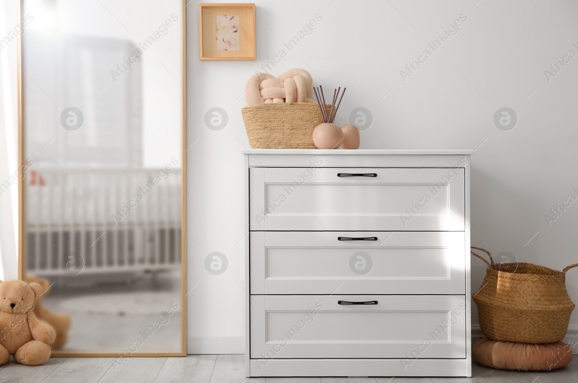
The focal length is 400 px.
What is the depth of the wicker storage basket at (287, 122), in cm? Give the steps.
Edges: (243, 121), (323, 121)
Physical span ≈ 35.3 cm
Span in pixels = 323 − 243 = 80 px
Distance from the camera = focal length × physical span / span in pixels = 400 × 35.3 / 80 = 176.5 cm
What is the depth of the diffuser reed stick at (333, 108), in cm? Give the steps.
Edges: (345, 87), (324, 122)
Physical span ≈ 18.7 cm
Span in pixels = √((345 − 324)² + (122 − 87)²) = 41 px
Distance from the camera = focal length × physical span / span in pixels = 400 × 18.7 / 41 = 182.4 cm
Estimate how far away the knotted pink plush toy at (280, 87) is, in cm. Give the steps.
Edges: (246, 88), (312, 84)
Physical span ≈ 30.9 cm
Span in pixels = √((312 − 246)² + (88 − 84)²) = 66 px
Distance from the camera = focal length × physical span / span in pixels = 400 × 30.9 / 66 = 187.3 cm
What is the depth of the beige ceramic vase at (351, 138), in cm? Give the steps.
Edges: (349, 123), (349, 149)
Physical span ≈ 11.2 cm
Span in pixels = 149 − 123 = 26 px
Distance from the camera = focal length × physical span / span in pixels = 400 × 11.2 / 26 = 172.3 cm
